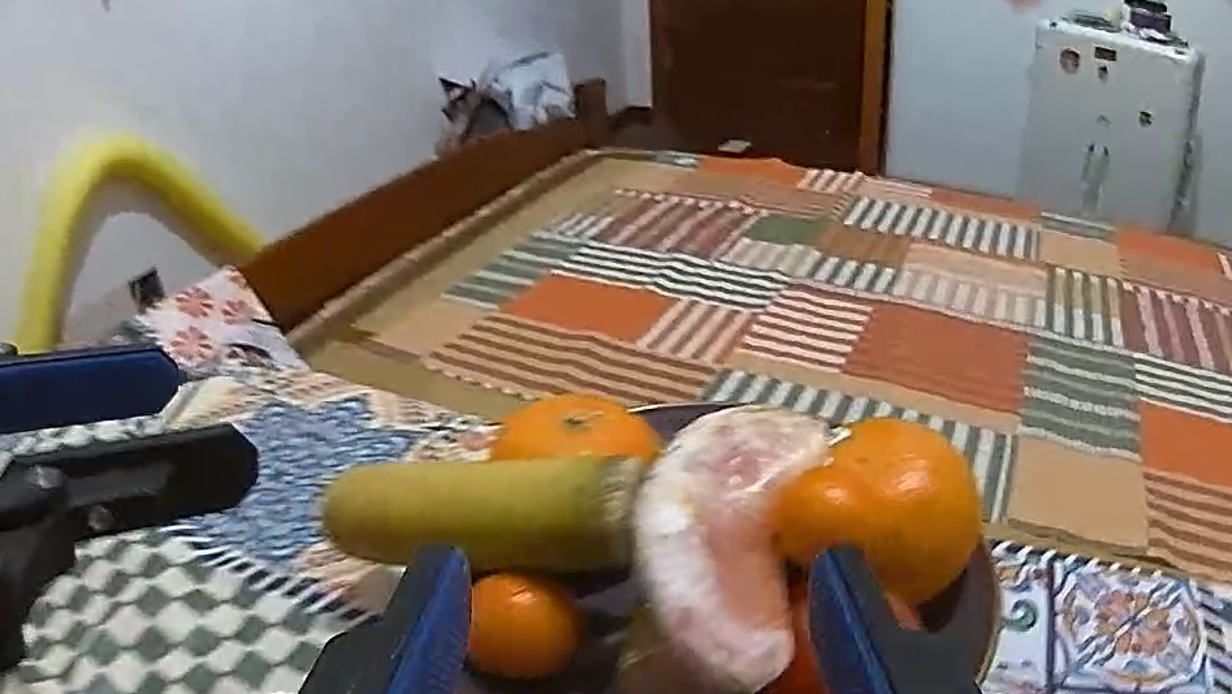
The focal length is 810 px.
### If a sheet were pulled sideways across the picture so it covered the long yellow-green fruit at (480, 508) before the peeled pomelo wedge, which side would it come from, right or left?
left

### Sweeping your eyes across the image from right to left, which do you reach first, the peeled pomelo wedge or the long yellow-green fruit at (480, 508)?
the peeled pomelo wedge

